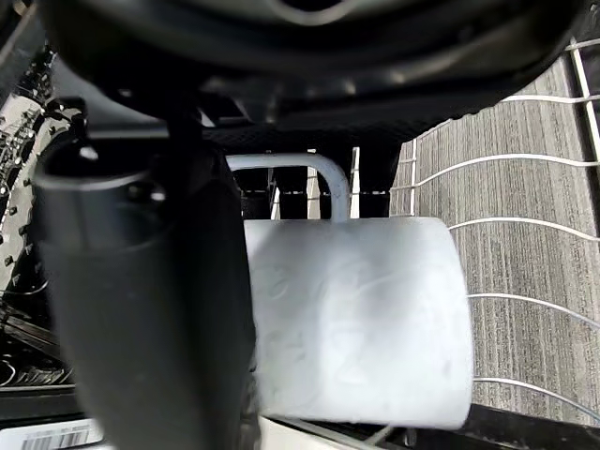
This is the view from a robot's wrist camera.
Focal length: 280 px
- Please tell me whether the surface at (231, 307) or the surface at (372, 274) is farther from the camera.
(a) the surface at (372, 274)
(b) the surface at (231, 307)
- a
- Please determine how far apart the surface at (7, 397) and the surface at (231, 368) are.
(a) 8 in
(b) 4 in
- a
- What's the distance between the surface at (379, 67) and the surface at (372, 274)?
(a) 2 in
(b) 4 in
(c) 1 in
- a
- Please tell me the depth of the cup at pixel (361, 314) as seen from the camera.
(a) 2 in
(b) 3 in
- b
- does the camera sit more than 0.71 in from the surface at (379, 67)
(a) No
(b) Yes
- b
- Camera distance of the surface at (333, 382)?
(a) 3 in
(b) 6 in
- a
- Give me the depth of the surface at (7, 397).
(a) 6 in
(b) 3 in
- a
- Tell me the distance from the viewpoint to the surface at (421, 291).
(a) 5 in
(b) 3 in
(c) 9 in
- b
